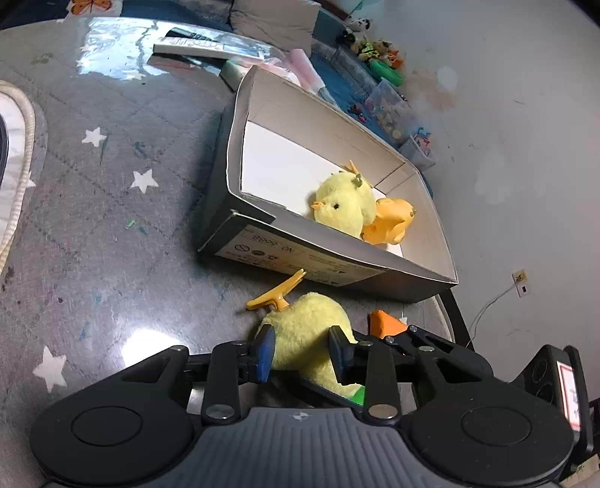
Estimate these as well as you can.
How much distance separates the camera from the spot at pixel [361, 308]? 27.4 cm.
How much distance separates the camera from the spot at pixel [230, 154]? 14.9 cm.
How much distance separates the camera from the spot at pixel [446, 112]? 147.1 cm.
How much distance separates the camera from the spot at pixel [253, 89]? 24.4 cm.
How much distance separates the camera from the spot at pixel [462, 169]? 150.3 cm.
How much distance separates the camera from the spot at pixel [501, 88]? 114.6 cm.
